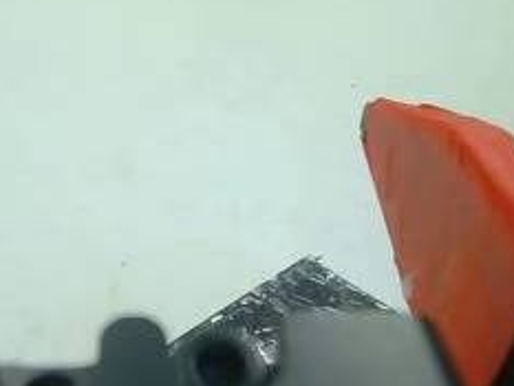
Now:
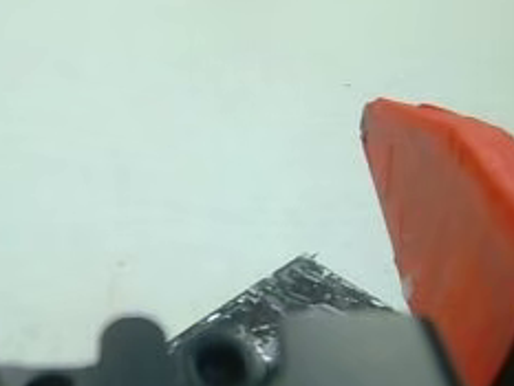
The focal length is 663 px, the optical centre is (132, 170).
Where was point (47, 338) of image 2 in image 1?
[49, 338]
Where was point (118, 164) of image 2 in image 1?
[121, 163]
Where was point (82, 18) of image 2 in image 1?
[88, 17]
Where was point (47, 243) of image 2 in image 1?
[49, 243]
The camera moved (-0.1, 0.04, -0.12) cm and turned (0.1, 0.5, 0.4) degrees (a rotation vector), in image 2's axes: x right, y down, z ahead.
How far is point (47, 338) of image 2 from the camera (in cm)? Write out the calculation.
In image 1: (49, 338)
Lens distortion: small
Corrected for the turn = (49, 338) rotated by (-0.1, -0.5, -0.4) degrees = (44, 340)
Parallax in x = 44 − 47 = -3 px, too small to triangulate
Depth ≈ 19.7 cm
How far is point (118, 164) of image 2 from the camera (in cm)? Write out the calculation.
In image 1: (121, 163)
Lens distortion: small
Corrected for the turn = (121, 163) rotated by (-0.1, -0.5, -0.4) degrees = (115, 164)
Parallax in x = 115 − 118 = -3 px, too small to triangulate
Depth ≈ 28.4 cm
